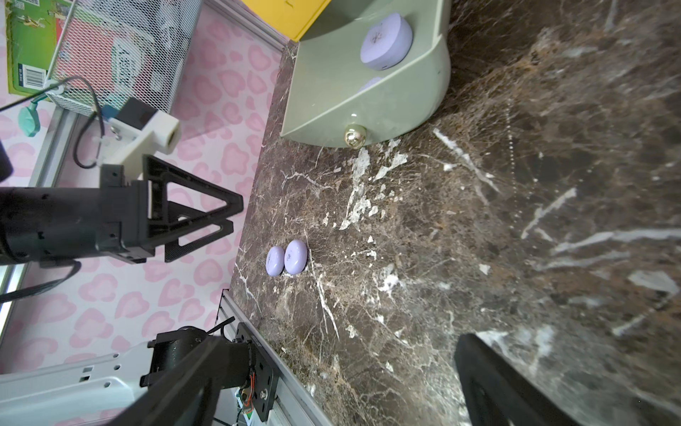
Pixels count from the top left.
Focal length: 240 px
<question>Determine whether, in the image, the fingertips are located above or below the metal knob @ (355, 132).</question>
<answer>Below.</answer>
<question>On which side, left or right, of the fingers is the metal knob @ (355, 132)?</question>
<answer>Right.</answer>
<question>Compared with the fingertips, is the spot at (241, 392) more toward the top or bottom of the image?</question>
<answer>Bottom.</answer>
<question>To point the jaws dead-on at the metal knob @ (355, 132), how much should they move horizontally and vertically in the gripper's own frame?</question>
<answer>Right: 0.016 m, then up: 0.051 m.</answer>
